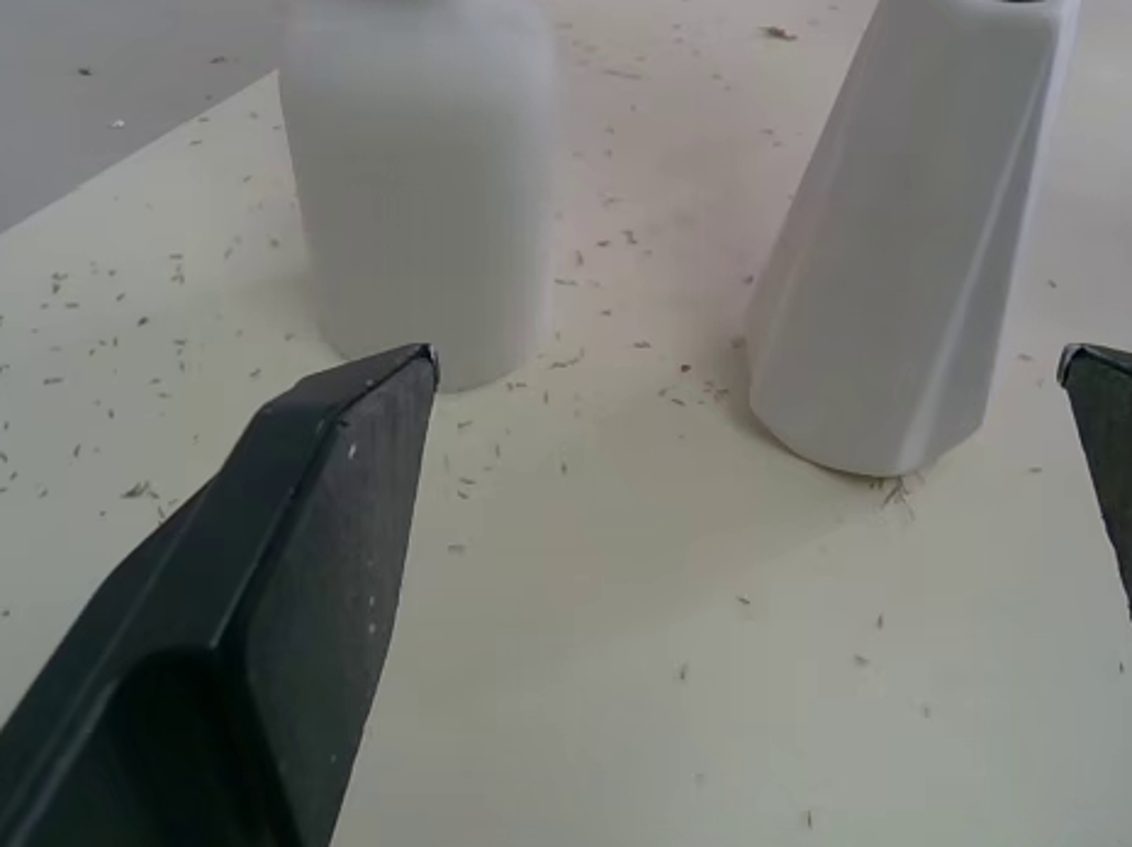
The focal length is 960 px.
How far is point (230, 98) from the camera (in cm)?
40.8
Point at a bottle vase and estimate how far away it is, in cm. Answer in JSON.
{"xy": [412, 125], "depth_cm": 23.5}
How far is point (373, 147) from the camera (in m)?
0.24
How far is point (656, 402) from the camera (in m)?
0.30
